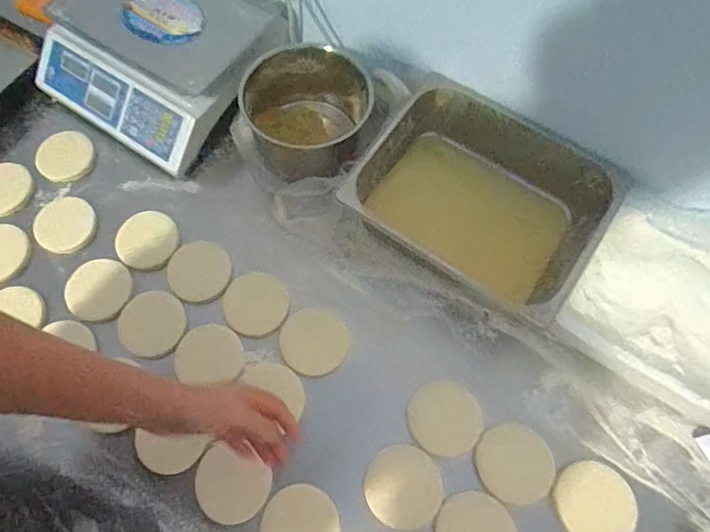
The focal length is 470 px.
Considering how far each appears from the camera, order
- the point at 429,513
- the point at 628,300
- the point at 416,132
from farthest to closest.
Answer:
1. the point at 416,132
2. the point at 628,300
3. the point at 429,513

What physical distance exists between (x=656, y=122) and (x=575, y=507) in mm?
487

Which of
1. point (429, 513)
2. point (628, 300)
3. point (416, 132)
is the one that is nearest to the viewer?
point (429, 513)

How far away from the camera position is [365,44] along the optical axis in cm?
79.9

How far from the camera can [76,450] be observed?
600 millimetres

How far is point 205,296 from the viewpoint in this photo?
0.685 meters

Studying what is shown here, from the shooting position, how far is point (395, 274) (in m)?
0.714

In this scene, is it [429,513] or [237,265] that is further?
[237,265]

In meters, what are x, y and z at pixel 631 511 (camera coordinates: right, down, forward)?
(0.332, 0.298, 0.605)

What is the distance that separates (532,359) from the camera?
686 mm

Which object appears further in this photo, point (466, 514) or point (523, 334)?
point (523, 334)

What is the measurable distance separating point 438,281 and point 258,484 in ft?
1.225

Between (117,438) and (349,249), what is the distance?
423 millimetres

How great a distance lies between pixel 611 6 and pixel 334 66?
0.388 metres

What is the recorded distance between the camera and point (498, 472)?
0.613 metres

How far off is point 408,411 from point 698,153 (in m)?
0.485

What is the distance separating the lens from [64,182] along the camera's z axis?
747 millimetres

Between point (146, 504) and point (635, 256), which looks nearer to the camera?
point (146, 504)

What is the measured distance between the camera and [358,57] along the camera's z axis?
0.809 meters

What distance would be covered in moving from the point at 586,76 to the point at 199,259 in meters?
0.579

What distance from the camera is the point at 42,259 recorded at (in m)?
0.690

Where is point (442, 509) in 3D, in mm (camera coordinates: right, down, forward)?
(107, 304, 602)

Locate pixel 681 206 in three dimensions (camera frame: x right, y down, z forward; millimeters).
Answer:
(431, -79, 672)
